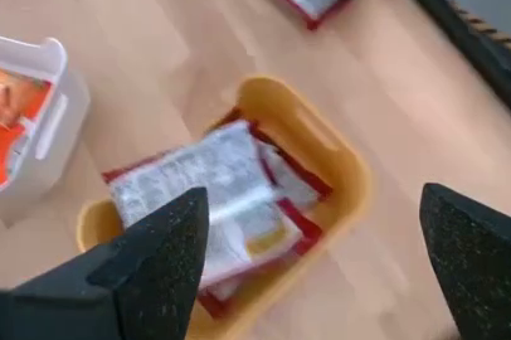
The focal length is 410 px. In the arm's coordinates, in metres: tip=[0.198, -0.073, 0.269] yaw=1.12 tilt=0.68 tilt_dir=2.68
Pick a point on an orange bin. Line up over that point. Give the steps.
Orange bin: pixel (349, 165)
Going straight down, the gripper lands at: (289, 249)
Offset right in the image ≈ 0.051 m
Offset up in the image ≈ 0.068 m
Image right, in the arm's axes = (cos(yaw), sin(yaw)) = (cos(1.12), sin(1.12)) = (0.436, 0.900)
Image up, in the arm's axes = (-sin(yaw), cos(yaw)) = (-0.900, 0.436)
Move = offset right * image right + offset up * image up = 0.051 * (0.436, 0.900) + 0.068 * (-0.900, 0.436) = (-0.039, 0.076) m
Goal = tip + move = (0.198, -0.073) + (-0.039, 0.076) = (0.159, 0.003) m
Distance to move = sqrt((-0.039)^2 + 0.076^2) = 0.085 m
Lined up already (within 0.02 m)? 0.085 >= 0.02, so no
